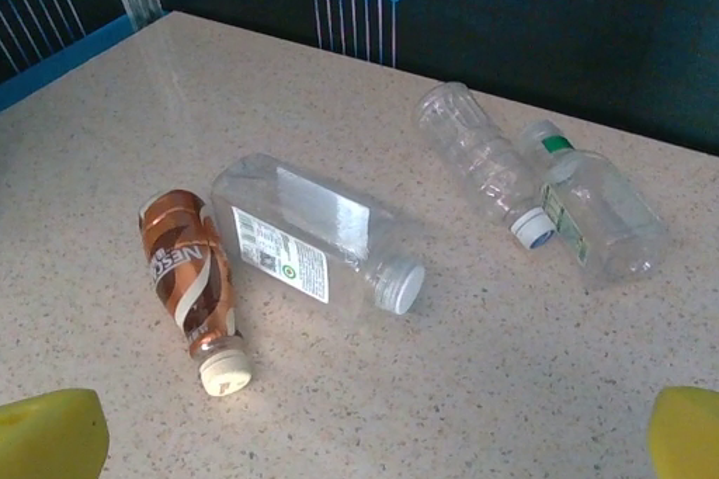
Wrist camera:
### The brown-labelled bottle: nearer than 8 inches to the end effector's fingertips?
no

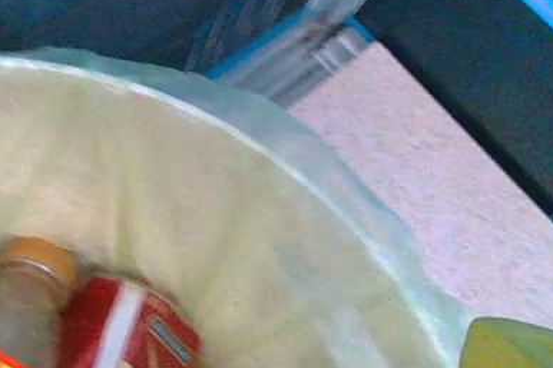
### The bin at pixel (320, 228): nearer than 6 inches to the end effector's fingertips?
yes

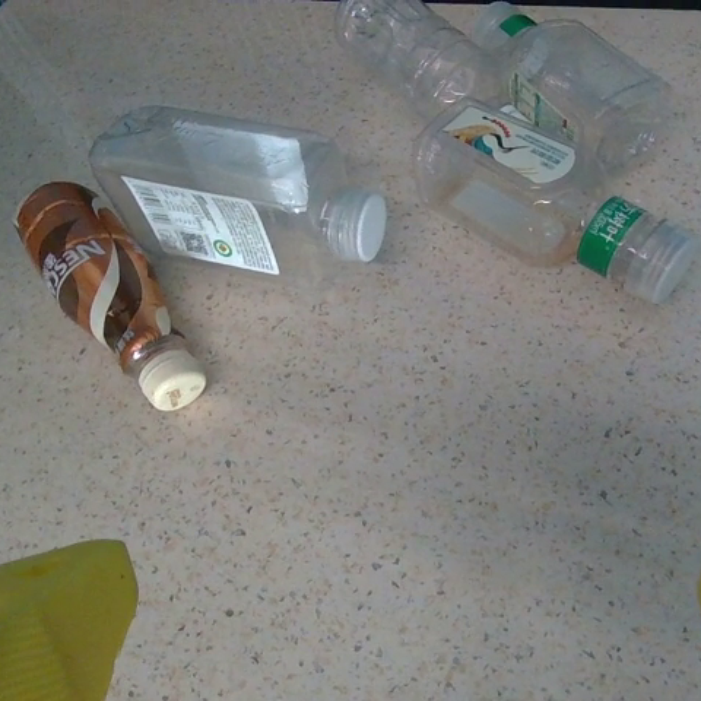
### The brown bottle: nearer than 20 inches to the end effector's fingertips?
yes

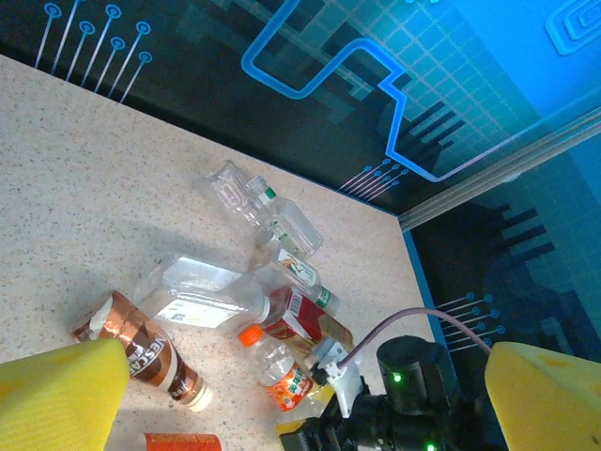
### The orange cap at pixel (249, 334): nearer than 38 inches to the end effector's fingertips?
yes

